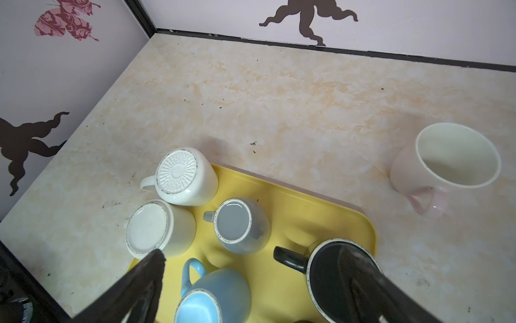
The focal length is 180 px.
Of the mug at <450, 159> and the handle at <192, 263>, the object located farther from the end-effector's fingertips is the mug.
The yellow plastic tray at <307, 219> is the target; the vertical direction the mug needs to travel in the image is down.
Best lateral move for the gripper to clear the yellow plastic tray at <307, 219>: left.
